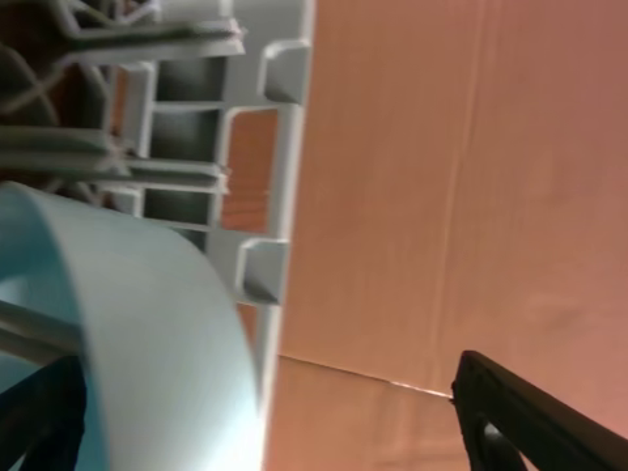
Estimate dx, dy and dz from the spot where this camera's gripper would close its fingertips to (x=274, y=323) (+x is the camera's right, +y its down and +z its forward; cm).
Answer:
(-1.1, 0.9, 11.6)

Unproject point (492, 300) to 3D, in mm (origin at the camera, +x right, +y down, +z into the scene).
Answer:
(144, 53, 359)

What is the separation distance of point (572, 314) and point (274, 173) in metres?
0.269

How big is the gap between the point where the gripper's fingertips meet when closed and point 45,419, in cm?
4.5

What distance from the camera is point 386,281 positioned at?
38.8 centimetres

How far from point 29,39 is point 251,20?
3.80 inches

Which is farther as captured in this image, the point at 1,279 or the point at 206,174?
the point at 206,174

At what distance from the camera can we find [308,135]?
411 mm

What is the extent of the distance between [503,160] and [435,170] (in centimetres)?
5.2

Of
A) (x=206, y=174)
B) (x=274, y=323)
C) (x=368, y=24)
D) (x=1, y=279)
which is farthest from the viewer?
(x=368, y=24)

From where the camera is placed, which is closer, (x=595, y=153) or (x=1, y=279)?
(x=1, y=279)

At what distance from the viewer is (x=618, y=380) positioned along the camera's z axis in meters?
0.332

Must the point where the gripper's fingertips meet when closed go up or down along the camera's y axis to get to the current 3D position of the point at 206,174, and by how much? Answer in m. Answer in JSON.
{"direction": "up", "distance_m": 0.060}

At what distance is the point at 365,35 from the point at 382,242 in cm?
18.9

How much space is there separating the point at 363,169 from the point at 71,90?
270 millimetres

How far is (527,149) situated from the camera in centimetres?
35.1

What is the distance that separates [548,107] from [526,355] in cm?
19.4

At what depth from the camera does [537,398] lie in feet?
0.240

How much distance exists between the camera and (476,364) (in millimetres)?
86

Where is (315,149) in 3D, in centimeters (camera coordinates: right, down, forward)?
(0.1, -8.2, 40.9)

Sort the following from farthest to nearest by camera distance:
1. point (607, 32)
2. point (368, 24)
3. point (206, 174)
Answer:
1. point (368, 24)
2. point (607, 32)
3. point (206, 174)

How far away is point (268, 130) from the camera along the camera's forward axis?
210mm

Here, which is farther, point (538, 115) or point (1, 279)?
point (538, 115)

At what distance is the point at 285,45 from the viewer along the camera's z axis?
20.5 cm

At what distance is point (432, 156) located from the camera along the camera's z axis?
0.375 meters

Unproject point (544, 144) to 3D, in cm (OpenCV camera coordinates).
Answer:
(17.8, -7.1, 34.6)

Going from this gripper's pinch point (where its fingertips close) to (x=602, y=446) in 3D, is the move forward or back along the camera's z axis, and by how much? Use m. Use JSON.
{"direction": "back", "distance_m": 0.034}
